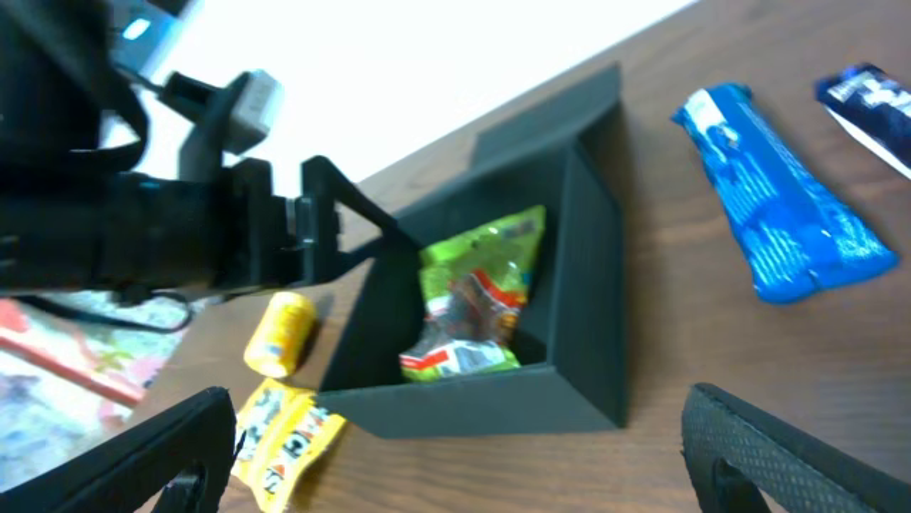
Say whether the yellow packet located at (292, 429) is less than 31 inches from the pincer tips.
Answer: yes
Which way to the green packet located at (478, 264) from the tool tip, left or right?
Answer: right
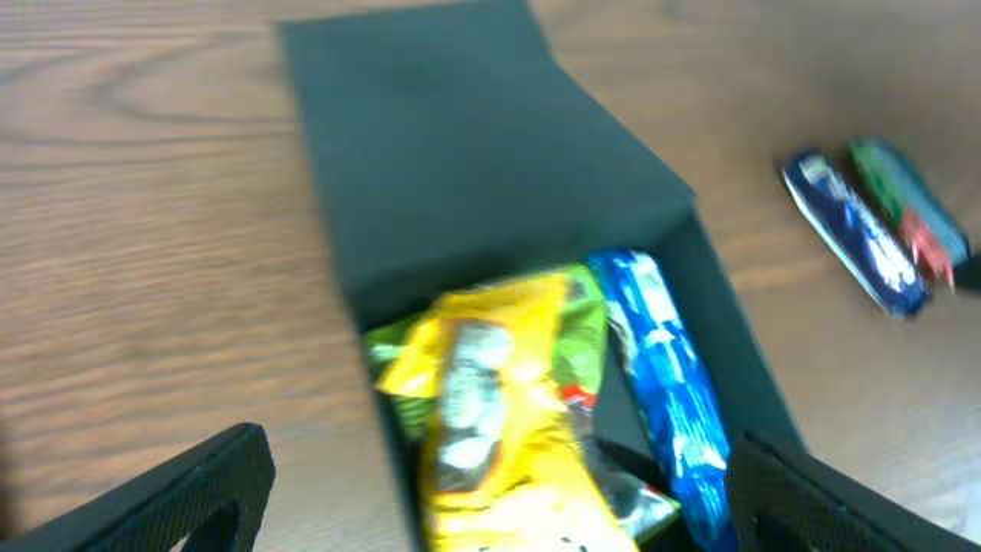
Say whether the lid located at (485, 177) is less than 10 inches from the pincer tips.
Answer: yes
Which way to the green packet located at (577, 358) from the tool tip, left or right?
Answer: right
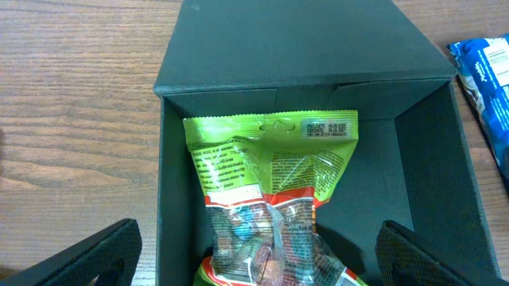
Say whether the lid located at (250, 44) is less than 8 inches from the pincer tips.
Answer: yes
Which way to the green packet located at (271, 158) from the tool tip, left or right?
Answer: right
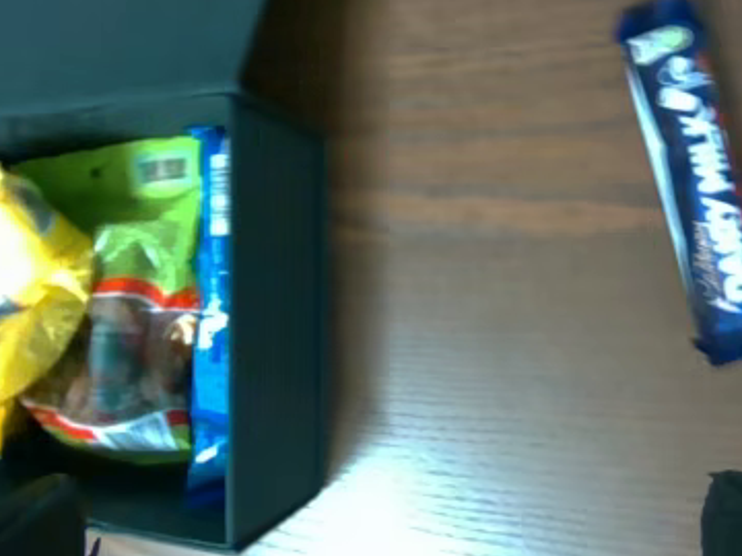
Say whether the lid located at (112, 1) is less than 6 inches from the pincer tips.
Answer: no
Which way to the yellow packet located at (15, 264) from the tool tip, left or right?
Answer: left
